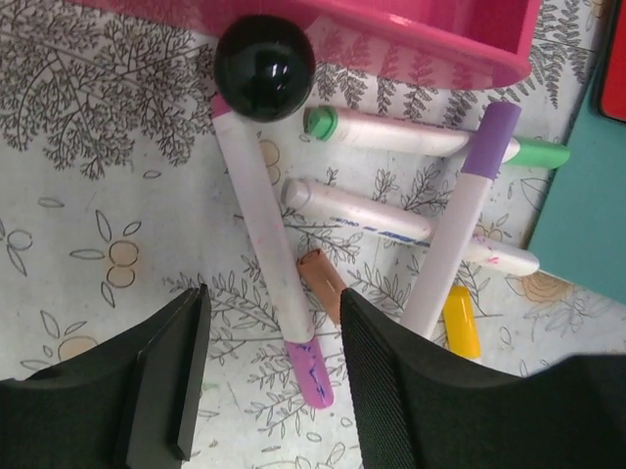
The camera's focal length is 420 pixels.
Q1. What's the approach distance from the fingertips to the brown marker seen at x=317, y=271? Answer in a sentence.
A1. The approach-axis offset between the TCP and the brown marker seen at x=317, y=271 is 1.0 centimeters.

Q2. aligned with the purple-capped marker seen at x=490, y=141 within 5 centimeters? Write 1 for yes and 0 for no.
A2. 0

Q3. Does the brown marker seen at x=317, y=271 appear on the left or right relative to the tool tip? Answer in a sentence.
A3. Measured against the claw, the brown marker seen at x=317, y=271 lies right.

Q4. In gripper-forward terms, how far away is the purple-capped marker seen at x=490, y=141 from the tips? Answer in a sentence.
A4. Along the tool axis, the purple-capped marker seen at x=490, y=141 sits beyond the tool tip by 4.9 centimeters.

